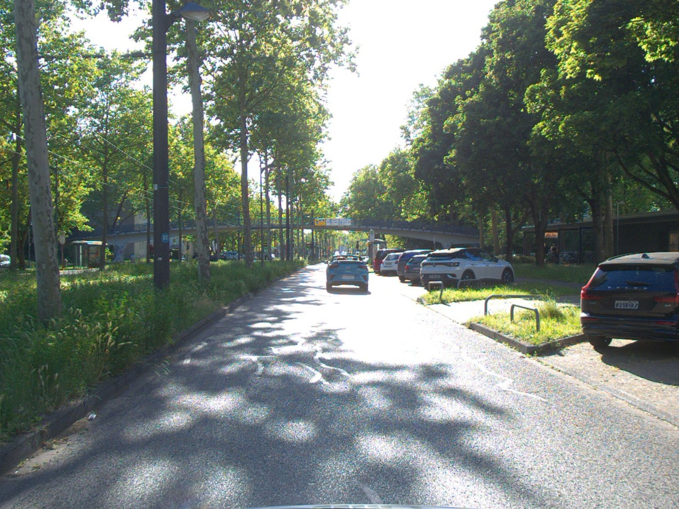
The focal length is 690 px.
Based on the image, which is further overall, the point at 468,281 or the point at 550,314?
the point at 468,281

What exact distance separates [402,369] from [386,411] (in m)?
2.51

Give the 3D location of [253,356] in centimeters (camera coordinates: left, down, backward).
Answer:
(126, 143, -1002)

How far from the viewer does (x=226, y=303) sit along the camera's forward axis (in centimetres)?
1780

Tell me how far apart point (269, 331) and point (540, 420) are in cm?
748

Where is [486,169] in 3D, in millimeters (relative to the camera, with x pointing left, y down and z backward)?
(-7050, -3903, -33011)

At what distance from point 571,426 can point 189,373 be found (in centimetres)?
465

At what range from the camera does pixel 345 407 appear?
694 cm

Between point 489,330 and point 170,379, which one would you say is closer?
point 170,379

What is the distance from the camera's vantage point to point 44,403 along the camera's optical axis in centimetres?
584

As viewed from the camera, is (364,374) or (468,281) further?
(468,281)

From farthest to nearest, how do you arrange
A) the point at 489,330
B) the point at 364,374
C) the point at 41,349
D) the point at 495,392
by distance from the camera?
the point at 489,330, the point at 364,374, the point at 495,392, the point at 41,349

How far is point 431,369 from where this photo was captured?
30.6ft

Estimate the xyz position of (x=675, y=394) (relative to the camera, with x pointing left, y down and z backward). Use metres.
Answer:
(-3.68, 1.46, -7.55)

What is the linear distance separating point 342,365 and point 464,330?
5197mm

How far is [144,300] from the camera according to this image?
1039 centimetres

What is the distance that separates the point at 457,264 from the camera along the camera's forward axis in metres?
25.4

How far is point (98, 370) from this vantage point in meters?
7.16

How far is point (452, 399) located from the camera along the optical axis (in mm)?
7281

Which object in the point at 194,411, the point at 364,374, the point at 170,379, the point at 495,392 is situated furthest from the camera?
the point at 364,374

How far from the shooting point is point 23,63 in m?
7.92

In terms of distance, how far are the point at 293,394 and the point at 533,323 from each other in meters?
6.56

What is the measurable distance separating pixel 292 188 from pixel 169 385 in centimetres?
6367
